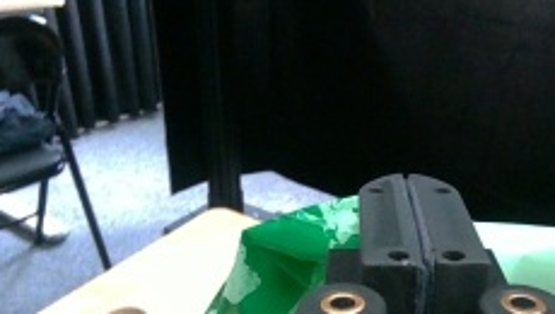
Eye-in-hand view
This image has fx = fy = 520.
(1) Depth reading at the surface at <194, 56>?
Solution: approximately 1.53 m
(2) the depth at the surface at <18, 114>?
Solution: approximately 1.35 m
(3) What's nearer the camera in this picture, the surface at <107, 117> or the surface at <271, 114>?
Solution: the surface at <271, 114>
(4) Is the surface at <37, 269> nearer to the point the photo was taken from than the surface at <114, 121>?
Solution: yes
(5) How far is the surface at <495, 305> from me, looking through this camera?
Solution: approximately 0.07 m
